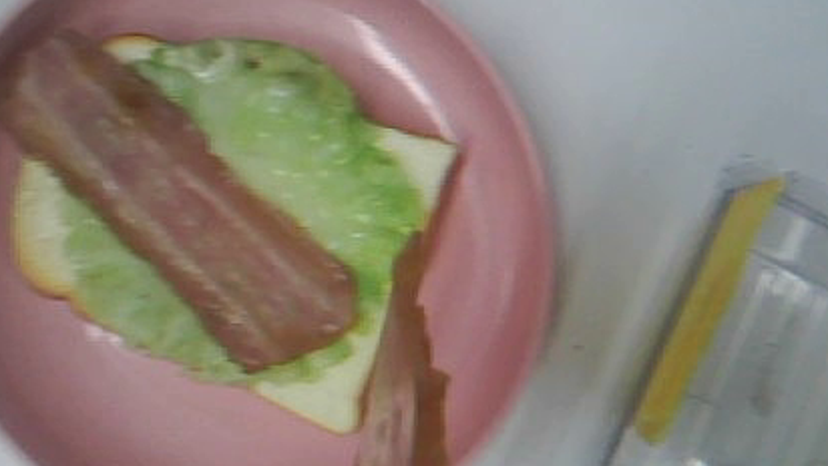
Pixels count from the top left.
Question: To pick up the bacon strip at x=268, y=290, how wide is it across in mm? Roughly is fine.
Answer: 40 millimetres.

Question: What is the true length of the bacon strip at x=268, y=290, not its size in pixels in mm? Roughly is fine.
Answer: 132 millimetres.

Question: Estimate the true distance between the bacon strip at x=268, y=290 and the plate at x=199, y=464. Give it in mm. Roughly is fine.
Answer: 69 millimetres.

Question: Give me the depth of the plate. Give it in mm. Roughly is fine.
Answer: 348 millimetres.

